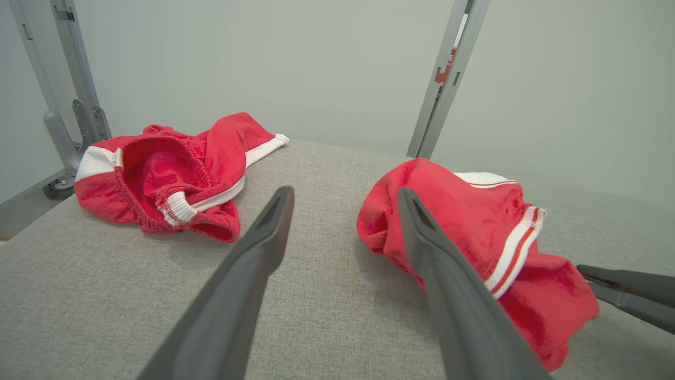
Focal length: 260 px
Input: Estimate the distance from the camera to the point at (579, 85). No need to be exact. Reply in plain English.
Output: I'd say 646 mm.
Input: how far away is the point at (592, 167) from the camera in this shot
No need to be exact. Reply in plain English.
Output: 757 mm or so.
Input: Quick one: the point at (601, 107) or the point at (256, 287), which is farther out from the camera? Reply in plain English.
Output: The point at (601, 107) is the farther one.
